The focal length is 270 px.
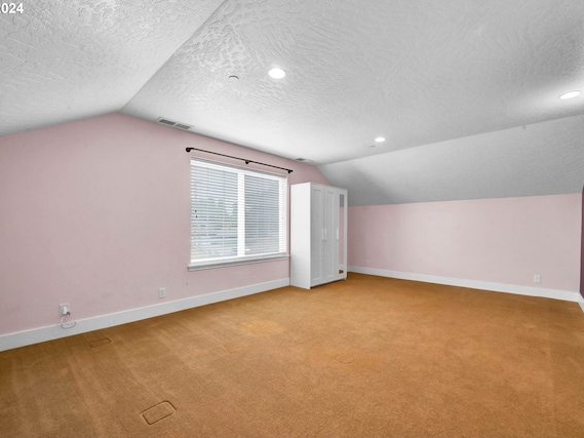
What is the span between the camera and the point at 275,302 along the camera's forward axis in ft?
14.2

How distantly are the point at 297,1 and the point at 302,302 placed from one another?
12.4 ft

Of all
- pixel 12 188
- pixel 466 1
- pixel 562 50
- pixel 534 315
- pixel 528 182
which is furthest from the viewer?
pixel 528 182

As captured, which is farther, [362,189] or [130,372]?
[362,189]

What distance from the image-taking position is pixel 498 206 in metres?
4.98

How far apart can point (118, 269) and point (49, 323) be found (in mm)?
786

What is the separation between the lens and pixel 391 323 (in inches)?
132

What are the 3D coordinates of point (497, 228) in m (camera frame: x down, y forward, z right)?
(0.18, 5.00, 3.89)

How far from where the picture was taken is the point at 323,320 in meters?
3.49

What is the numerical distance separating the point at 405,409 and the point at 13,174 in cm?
404

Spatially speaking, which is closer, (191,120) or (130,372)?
(130,372)

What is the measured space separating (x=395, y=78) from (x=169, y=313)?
3.91 meters

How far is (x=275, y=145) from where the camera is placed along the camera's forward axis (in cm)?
462

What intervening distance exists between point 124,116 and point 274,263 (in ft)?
10.7

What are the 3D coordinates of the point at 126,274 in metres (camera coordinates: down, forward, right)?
(0.69, 3.51, -2.04)

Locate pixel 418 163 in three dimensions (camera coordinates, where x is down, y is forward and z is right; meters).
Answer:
(-1.01, 4.89, 2.31)

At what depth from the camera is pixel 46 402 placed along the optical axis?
1965 millimetres

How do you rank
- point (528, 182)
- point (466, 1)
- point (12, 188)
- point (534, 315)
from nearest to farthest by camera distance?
1. point (466, 1)
2. point (12, 188)
3. point (534, 315)
4. point (528, 182)

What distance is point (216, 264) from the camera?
4.29 meters

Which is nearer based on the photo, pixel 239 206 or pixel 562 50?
pixel 562 50

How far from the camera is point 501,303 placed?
13.7 ft

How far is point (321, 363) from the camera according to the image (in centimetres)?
240

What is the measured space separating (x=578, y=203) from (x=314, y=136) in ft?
14.6
